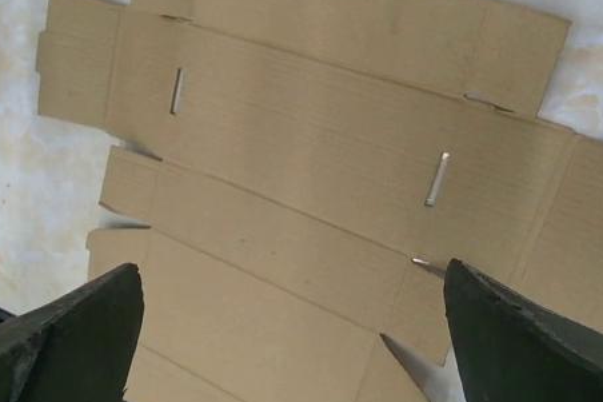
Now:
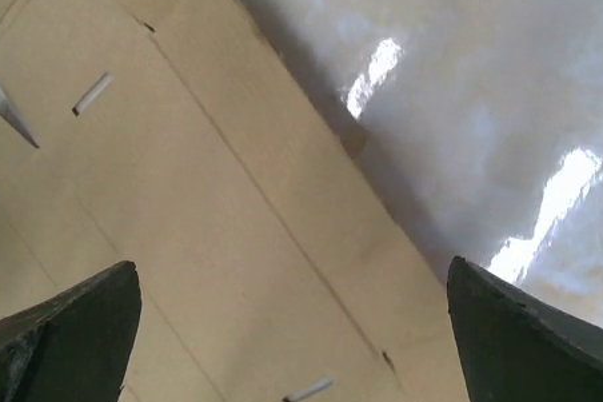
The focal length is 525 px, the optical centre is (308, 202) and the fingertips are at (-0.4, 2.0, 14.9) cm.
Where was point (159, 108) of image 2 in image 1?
[219, 63]
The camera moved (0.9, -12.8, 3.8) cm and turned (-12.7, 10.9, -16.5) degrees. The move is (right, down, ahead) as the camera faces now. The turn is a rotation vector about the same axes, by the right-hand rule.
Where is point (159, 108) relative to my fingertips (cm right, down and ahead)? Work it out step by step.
In image 1: (219, 63)
Lens distortion: small
With the camera's turn undone = (219, 63) rotated by (12.7, -10.9, 16.5) degrees = (167, -120)
Parallax in y = -120 - 108 = -228 px
Pixels from centre = -120 - 202 = -322 px
Depth = (focal length · move down - pixels from centre · move ahead) / parallax = (525 · (-12.8) - (-322) · 3.8) / (-228) = (-6720 - (-1223.6)) / (-228) = -5496.4 / (-228) = 24.1 cm
Right of the camera = (x - centre x) · depth / focal length = (159 - 308) · 24.1 / 525 = -6.8 cm
Down from the camera = (y - centre y) · depth / focal length = (108 - 202) · 24.1 / 525 = -4.3 cm
Offset = (right, down, depth) - fingertips = (-6.8, -4.3, 24.1) - (-0.4, 2.0, 14.9) = (-6.4, -6.3, 9.2) cm
Between the fingers? no
